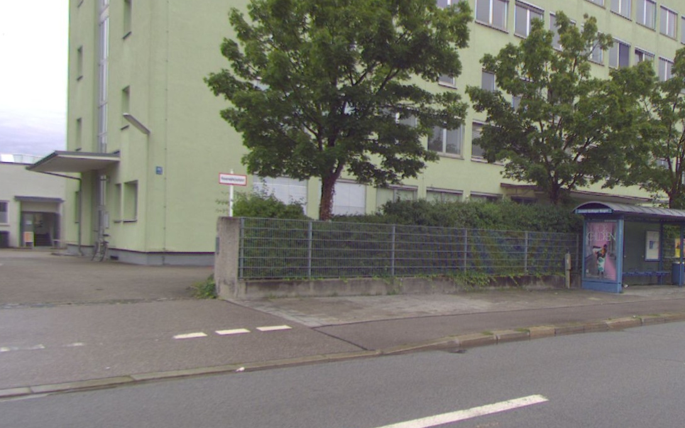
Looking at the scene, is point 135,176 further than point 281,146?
Yes

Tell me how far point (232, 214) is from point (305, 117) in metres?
3.42

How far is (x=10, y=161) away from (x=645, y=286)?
38636 millimetres

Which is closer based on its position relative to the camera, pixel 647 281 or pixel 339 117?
pixel 339 117

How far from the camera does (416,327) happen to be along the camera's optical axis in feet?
34.8

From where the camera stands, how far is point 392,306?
12896mm

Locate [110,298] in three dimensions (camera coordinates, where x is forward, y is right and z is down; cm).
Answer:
(1221, -427, 154)

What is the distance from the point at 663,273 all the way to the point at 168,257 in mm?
17556

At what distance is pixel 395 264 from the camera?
15.6 m

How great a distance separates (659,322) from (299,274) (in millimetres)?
7913

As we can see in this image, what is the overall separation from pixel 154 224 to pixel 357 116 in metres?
10.7

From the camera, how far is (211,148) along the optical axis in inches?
915

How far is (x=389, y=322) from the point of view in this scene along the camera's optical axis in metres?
11.1

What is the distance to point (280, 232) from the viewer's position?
550 inches

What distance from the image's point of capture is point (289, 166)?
1511cm

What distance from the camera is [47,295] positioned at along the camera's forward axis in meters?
12.6

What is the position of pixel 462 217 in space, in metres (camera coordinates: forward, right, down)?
(16.90, 3.32, 0.07)

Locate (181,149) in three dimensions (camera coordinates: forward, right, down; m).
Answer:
(22.71, -5.48, -2.11)

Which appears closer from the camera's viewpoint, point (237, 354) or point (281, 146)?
point (237, 354)

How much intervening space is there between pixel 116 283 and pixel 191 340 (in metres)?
6.38

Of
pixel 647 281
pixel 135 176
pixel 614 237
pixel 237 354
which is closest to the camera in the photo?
pixel 237 354

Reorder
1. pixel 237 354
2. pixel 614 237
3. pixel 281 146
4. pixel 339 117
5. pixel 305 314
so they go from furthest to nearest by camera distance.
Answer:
pixel 614 237 > pixel 281 146 > pixel 339 117 > pixel 305 314 > pixel 237 354

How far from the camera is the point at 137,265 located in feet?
69.8
